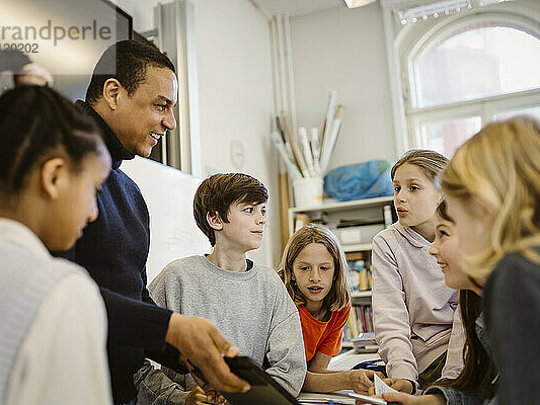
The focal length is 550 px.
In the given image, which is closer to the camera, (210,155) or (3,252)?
(3,252)

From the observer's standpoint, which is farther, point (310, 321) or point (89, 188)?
point (310, 321)

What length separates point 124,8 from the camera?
278 cm

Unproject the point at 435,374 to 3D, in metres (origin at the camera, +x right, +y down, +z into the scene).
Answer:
(0.46, 0.48, 1.53)

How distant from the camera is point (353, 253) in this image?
4.07 m

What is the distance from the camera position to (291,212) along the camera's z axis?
4282 millimetres

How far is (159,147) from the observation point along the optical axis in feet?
9.19

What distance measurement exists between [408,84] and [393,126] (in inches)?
15.4

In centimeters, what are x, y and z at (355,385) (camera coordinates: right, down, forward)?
(23, 49, 149)

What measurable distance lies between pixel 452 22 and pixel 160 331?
14.1ft

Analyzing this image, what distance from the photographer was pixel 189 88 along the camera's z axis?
2957 mm

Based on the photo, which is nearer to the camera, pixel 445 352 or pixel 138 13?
pixel 445 352

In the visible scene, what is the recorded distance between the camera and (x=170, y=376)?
4.81 ft

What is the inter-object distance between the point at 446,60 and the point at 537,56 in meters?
0.68

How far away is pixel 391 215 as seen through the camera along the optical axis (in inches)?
157

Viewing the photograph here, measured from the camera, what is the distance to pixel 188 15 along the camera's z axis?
118 inches

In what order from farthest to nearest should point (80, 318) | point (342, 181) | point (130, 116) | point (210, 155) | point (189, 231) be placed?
point (342, 181) > point (210, 155) > point (189, 231) > point (130, 116) > point (80, 318)

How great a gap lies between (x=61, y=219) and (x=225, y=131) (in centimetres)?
322

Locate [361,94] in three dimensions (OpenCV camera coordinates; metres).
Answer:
(0.77, -0.91, 4.64)

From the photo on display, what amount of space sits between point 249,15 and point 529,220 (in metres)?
4.14

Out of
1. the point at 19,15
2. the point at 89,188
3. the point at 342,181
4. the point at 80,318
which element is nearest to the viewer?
the point at 80,318

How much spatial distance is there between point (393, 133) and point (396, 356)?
324 centimetres

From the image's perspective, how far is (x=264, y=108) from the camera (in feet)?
15.4
